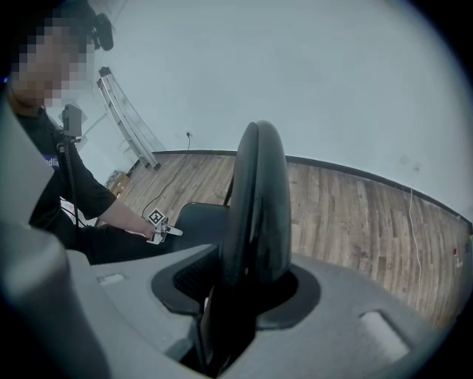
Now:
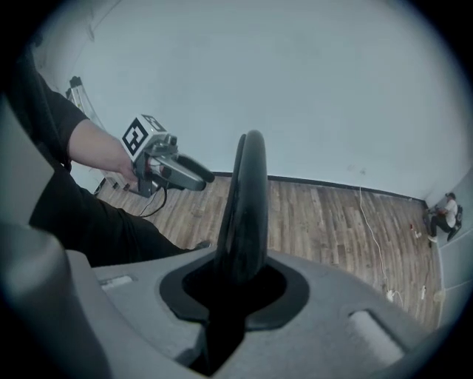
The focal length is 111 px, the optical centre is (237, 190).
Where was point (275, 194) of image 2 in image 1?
[314, 182]
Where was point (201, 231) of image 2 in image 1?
hidden
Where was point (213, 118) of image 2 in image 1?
[242, 87]
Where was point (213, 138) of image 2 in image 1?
[243, 111]
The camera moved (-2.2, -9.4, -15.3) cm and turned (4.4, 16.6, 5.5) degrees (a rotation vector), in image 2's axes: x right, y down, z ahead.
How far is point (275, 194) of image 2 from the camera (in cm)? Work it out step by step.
Match in image 1: (314, 182)
Lens distortion: too large to triangulate
Depth by eye ≈ 121.1 cm
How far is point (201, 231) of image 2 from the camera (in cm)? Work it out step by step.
Match in image 1: hidden, so can't triangulate
Depth by eye ≈ 103.2 cm
